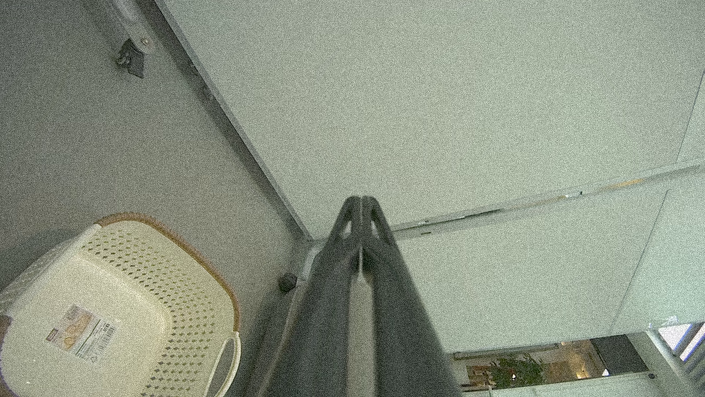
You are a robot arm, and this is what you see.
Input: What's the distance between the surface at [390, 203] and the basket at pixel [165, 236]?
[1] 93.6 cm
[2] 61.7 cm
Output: 2
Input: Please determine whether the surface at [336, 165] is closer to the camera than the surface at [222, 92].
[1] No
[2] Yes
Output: 1
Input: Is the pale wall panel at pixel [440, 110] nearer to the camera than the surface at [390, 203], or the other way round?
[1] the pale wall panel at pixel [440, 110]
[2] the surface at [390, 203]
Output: 1
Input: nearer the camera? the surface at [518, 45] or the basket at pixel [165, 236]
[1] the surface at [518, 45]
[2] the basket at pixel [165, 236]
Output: 2
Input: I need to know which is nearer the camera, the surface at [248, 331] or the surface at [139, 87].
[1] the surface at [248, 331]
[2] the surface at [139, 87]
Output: 2
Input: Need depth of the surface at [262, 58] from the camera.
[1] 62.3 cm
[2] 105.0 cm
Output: 1
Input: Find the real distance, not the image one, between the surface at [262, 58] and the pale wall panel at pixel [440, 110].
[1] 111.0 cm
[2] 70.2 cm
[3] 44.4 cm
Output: 3
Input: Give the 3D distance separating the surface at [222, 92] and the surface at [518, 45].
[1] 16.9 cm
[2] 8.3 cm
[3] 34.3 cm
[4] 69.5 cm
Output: 4
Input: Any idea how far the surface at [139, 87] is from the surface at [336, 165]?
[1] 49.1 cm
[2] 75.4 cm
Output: 1
